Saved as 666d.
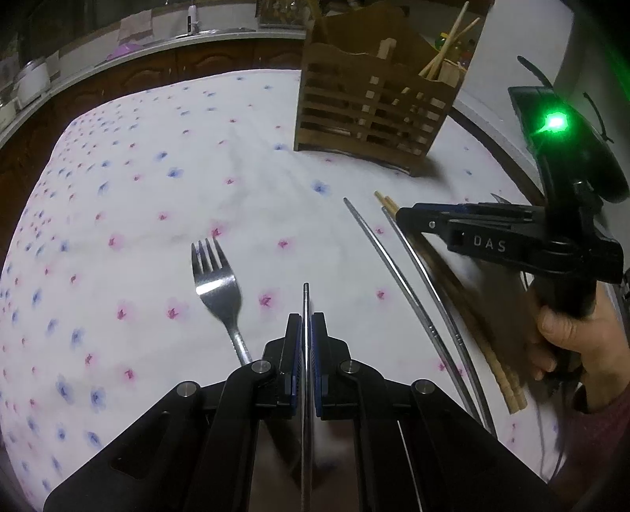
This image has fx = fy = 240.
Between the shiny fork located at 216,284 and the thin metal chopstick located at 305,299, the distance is 0.054 m.
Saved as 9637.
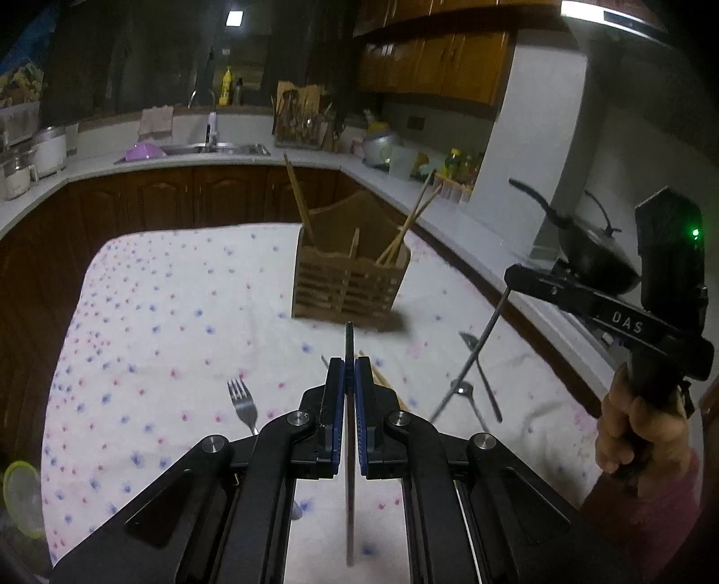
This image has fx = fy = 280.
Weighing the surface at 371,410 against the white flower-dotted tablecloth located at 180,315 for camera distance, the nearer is the surface at 371,410.
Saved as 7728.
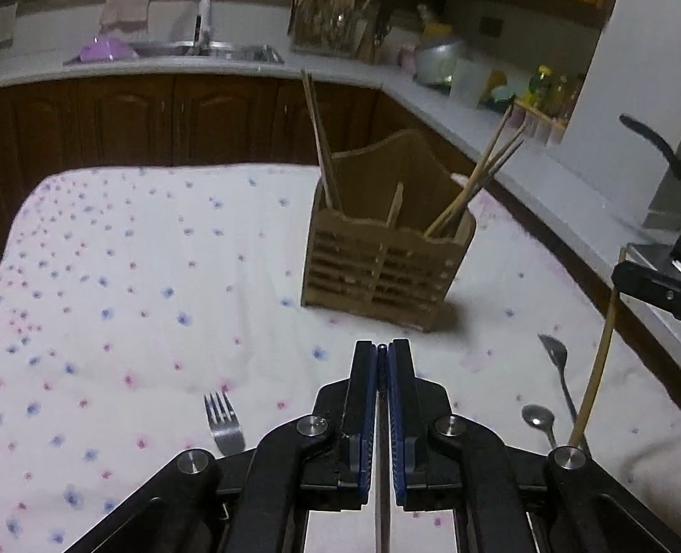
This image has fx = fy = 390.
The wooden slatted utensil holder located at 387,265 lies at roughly 0.365 m from the camera.
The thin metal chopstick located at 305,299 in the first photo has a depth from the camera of 0.144 m.
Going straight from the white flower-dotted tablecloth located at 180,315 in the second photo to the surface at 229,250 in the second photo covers 0.198 m.
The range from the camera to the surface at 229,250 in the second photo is 0.512 m.
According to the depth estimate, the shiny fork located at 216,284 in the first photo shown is 0.138 m from the camera.
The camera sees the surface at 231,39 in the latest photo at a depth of 1.438 m.
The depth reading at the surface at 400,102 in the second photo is 1.607 m.
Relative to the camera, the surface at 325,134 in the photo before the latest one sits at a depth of 1.538 m.
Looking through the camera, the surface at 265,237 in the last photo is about 0.482 m away.
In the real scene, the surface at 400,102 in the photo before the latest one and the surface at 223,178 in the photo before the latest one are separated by 1.364 m, point to point.
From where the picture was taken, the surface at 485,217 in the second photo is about 0.935 m away.
